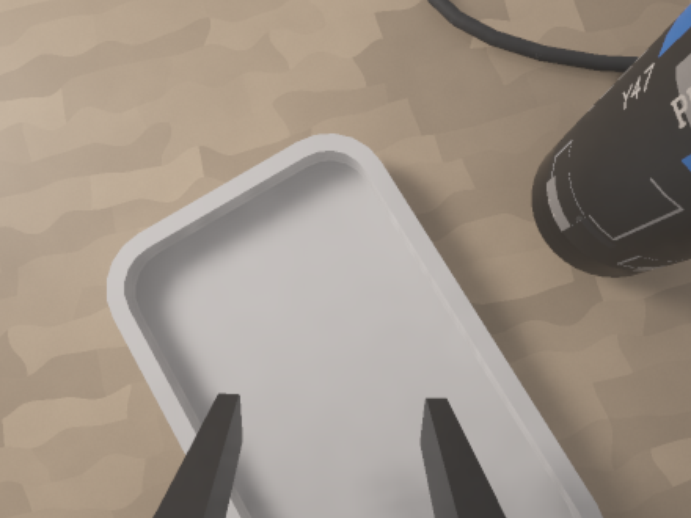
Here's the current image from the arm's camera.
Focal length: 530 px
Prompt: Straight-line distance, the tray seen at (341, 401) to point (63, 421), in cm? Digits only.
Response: 10

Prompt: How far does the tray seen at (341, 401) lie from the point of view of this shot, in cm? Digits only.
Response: 17

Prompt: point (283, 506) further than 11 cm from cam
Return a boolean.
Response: true

